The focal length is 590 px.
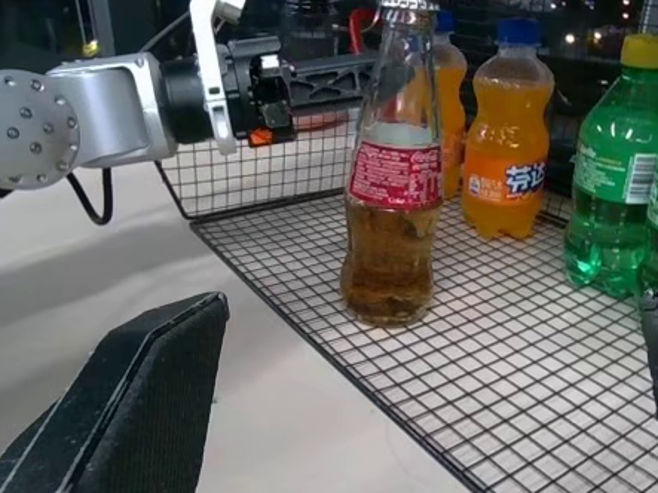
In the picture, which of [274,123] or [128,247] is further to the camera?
[128,247]

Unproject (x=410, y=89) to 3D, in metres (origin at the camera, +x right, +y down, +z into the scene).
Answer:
(0.043, -0.082, 0.305)

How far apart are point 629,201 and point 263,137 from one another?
22.0 cm

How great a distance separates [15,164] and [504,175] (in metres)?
0.304

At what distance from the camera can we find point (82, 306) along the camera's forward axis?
1.197ft

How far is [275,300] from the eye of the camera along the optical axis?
14.64 inches

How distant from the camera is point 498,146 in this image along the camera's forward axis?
0.416m

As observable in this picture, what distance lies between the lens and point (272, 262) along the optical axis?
42.0cm

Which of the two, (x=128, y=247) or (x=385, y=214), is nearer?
(x=385, y=214)

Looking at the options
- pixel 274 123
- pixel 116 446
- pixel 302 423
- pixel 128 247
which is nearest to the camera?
pixel 116 446

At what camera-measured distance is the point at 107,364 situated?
2.89 inches

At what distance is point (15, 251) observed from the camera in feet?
1.438

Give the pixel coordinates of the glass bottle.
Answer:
(392, 167)

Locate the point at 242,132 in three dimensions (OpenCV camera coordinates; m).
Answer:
(-0.048, -0.065, 0.342)

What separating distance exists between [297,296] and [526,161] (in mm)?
190

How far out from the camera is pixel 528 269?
1.340 ft

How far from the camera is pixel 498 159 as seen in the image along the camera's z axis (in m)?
0.416

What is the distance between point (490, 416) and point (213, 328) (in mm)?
210
